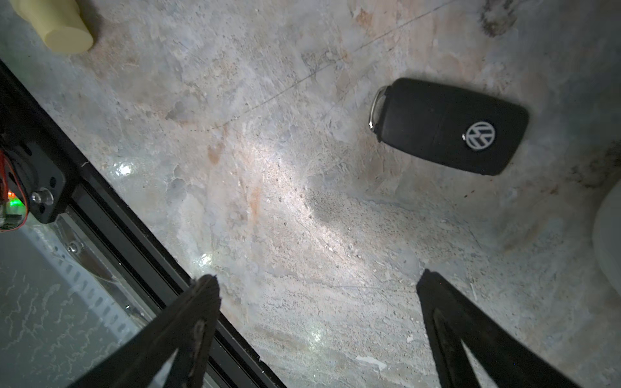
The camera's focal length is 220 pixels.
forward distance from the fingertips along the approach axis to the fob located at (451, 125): 5.1 centimetres
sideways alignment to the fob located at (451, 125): right: 6.9 centimetres
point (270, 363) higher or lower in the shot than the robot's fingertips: lower
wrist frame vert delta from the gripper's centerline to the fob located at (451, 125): up: 6.6 centimetres
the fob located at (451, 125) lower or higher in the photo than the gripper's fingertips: higher
